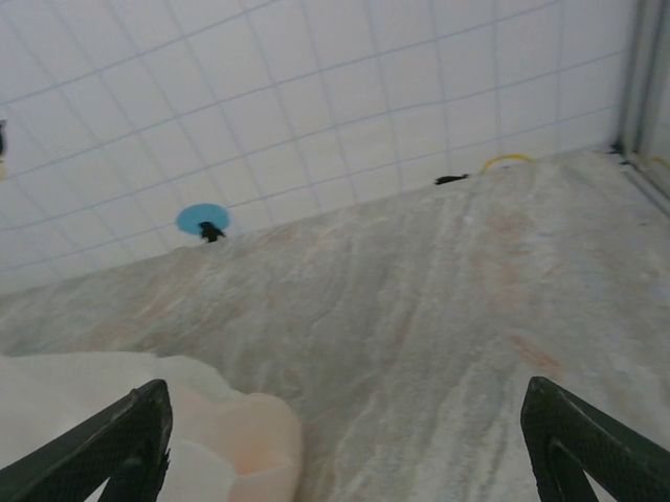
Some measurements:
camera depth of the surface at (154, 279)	628 millimetres
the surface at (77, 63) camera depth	500 millimetres
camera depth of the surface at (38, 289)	715 millimetres
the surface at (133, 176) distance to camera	605 millimetres
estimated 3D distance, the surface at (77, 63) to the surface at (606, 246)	649 millimetres
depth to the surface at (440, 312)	427 millimetres
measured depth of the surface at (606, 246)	424 millimetres
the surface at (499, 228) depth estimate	489 millimetres
